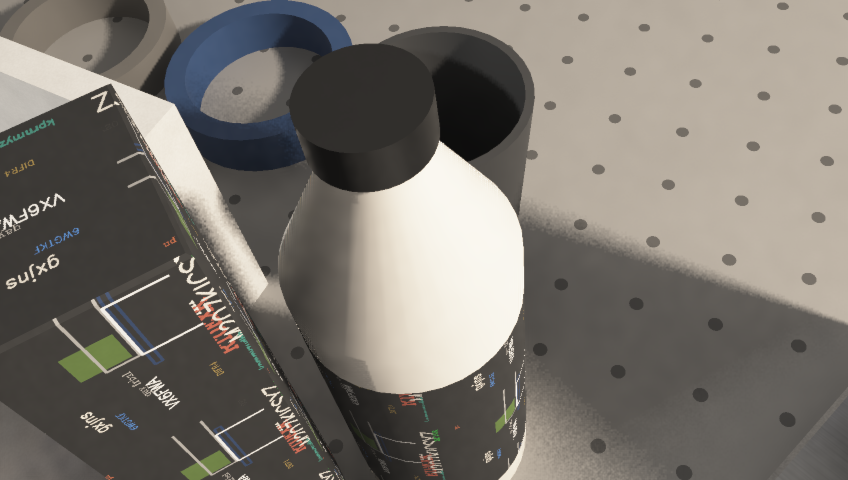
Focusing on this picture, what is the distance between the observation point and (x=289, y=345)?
14.20 inches

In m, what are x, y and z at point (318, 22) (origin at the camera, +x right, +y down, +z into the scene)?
(-0.055, -0.113, 0.435)

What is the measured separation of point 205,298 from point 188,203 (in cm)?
17.0

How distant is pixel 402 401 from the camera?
8.76 inches

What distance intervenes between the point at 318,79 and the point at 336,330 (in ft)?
0.203

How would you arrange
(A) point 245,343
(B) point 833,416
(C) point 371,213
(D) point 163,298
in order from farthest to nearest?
1. (B) point 833,416
2. (C) point 371,213
3. (A) point 245,343
4. (D) point 163,298

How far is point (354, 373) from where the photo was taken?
21.4cm

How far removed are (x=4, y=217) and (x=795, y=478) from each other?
270 mm

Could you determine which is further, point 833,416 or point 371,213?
point 833,416

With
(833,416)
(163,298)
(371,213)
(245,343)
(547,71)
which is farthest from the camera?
(547,71)

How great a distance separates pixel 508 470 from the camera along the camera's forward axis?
1.012 feet

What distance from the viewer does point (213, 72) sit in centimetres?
45.2

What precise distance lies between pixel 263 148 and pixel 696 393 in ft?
0.734

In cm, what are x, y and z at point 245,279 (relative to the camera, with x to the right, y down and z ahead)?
(-7.7, 1.7, 36.0)

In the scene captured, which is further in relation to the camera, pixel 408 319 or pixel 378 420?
pixel 378 420

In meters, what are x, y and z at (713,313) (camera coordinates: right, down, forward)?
(0.120, 0.031, 0.348)

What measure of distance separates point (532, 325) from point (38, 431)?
0.192 meters

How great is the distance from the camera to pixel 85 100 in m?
0.156

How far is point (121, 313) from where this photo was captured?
5.37 inches

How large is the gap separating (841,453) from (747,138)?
0.514ft

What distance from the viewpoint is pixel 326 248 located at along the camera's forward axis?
19.2cm

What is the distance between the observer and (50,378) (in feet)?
0.457

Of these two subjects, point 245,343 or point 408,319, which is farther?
point 408,319
